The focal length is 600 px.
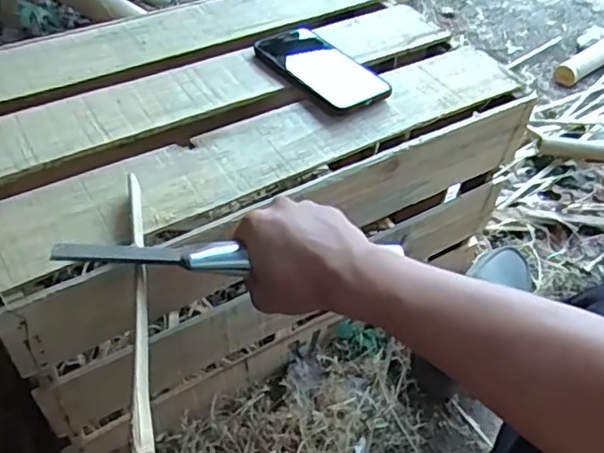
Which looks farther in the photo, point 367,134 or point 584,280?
point 584,280

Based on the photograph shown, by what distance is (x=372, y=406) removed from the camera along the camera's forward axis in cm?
75.3

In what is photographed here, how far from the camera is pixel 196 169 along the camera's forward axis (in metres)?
0.550

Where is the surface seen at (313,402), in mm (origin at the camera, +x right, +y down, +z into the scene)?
(14, 213, 723)

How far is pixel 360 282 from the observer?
402mm

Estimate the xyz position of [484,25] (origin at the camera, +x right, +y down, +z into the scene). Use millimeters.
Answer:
(484, -535, 1587)

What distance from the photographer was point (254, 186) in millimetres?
542

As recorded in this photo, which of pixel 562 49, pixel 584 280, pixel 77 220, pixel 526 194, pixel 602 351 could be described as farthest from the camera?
pixel 562 49

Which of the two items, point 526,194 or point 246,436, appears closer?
point 246,436

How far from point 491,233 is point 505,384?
2.264 feet

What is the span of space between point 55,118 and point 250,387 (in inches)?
15.21

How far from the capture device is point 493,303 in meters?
0.352

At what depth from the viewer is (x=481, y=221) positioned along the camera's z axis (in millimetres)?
792

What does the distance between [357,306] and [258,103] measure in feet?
0.983

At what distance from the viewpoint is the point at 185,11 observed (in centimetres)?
74.8

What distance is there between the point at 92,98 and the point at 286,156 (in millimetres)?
212

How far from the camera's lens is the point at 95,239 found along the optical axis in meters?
0.485

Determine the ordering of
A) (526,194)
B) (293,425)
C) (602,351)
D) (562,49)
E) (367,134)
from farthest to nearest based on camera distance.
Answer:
(562,49), (526,194), (293,425), (367,134), (602,351)

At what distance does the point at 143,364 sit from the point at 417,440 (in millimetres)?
456

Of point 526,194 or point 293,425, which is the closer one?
point 293,425

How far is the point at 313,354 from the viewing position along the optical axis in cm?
77.3

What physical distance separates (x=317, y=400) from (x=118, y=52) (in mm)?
469

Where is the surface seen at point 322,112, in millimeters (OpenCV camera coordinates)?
(21, -117, 613)
